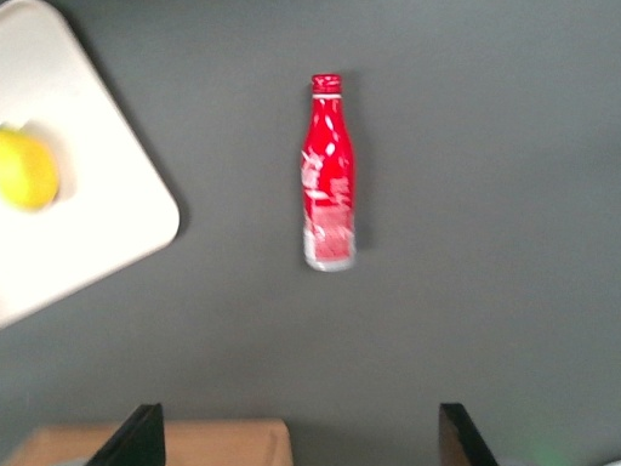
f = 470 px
**Check the length of the bottle at column 326, row 154.**
18.8 cm.

**What does the bottle at column 326, row 154 measure across?**
5.1 cm.

